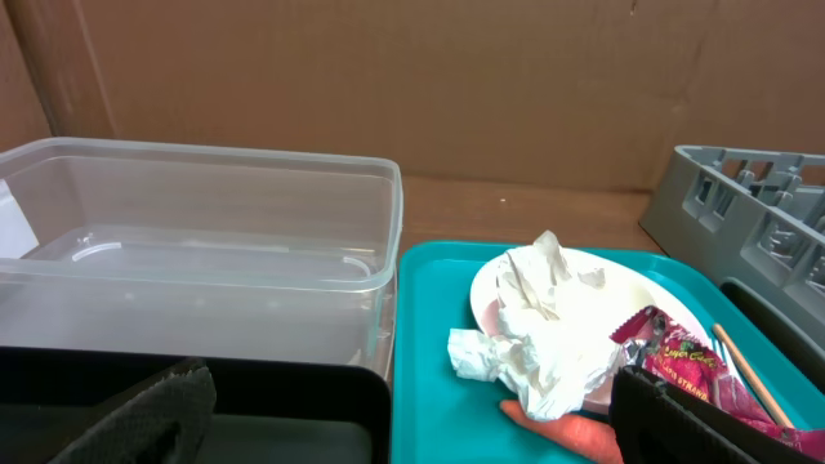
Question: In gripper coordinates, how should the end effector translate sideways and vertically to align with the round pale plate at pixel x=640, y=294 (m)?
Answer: right 0.203 m, down 0.141 m

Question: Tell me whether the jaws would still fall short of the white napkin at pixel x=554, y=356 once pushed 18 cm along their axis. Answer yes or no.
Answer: no

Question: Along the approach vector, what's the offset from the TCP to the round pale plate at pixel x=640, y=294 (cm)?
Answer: 24.1 cm

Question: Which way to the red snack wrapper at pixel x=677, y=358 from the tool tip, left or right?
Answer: right

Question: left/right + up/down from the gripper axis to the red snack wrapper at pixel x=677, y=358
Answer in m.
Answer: right 0.147 m, down 0.091 m

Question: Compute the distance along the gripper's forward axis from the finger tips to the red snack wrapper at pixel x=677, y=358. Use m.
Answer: 0.105 m

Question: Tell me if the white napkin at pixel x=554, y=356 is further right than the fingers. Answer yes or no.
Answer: yes

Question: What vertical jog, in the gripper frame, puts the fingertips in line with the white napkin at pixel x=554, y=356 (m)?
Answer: down 0.099 m

